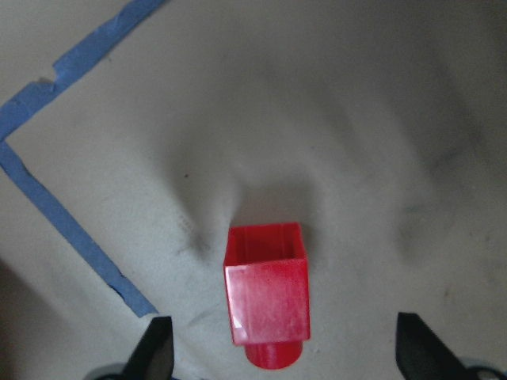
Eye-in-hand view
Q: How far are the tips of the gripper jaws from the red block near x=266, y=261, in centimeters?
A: 4.2 centimeters
